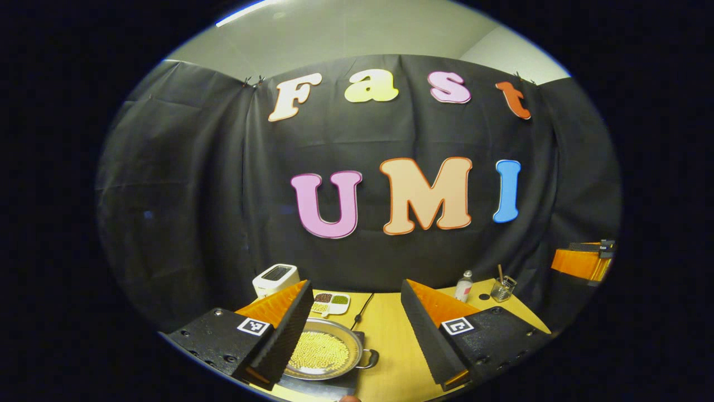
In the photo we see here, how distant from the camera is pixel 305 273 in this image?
0.719 meters

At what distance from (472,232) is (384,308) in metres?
0.473

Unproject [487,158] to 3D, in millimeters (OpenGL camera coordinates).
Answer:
(508, 206, -541)

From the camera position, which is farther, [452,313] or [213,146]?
[213,146]

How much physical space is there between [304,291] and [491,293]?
2.522ft

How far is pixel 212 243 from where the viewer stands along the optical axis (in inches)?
22.09

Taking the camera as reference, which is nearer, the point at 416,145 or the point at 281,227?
the point at 416,145

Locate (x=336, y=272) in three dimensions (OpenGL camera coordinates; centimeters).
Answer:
(-9.2, -31.8, -69.4)

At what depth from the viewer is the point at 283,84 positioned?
26.15 inches

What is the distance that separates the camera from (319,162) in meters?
0.662

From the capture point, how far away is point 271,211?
2.345 feet

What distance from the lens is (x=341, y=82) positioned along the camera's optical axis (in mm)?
620

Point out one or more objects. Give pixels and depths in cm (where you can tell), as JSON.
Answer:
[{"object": "wooden table", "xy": [390, 346]}, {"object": "small side handle", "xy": [372, 359]}, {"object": "dark induction cooktop", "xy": [340, 386]}, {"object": "bottle", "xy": [463, 286], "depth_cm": 46.4}, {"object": "glass cup", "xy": [502, 288]}, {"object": "divided dish", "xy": [330, 302], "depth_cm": 59.9}]

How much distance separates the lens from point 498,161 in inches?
20.79

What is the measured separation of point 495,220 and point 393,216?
1.423 ft

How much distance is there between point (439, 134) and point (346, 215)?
19.30 inches

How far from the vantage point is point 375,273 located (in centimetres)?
66.4

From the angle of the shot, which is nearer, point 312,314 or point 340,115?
point 312,314
